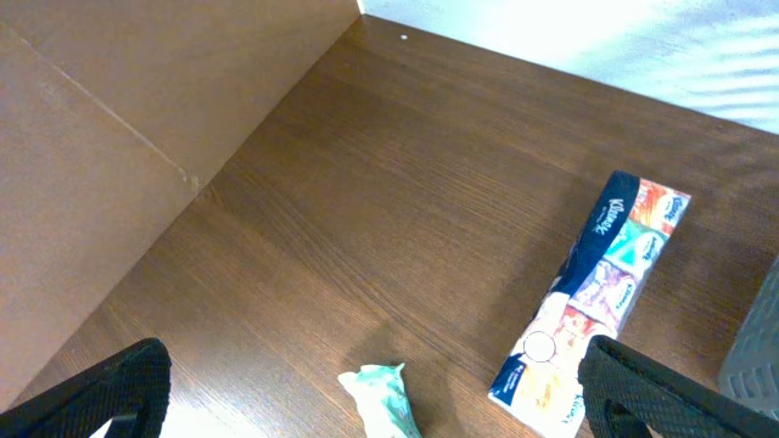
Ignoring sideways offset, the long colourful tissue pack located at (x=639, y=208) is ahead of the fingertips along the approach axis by 28.0 cm.
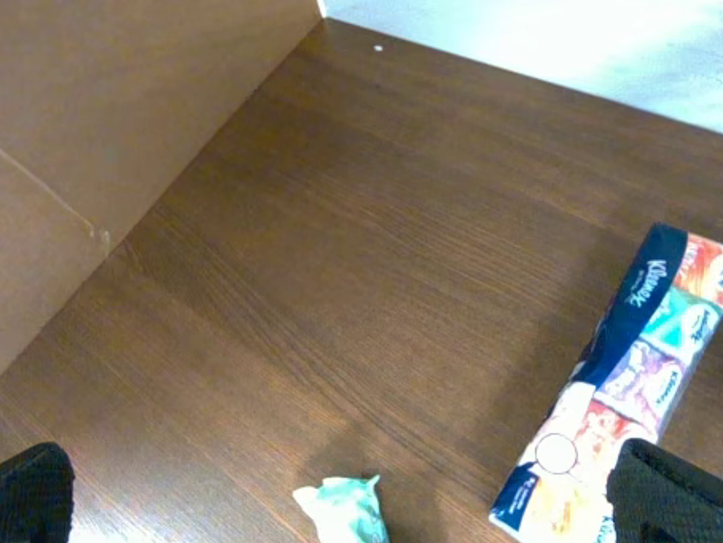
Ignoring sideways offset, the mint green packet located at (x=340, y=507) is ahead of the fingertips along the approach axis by 19.7 cm.
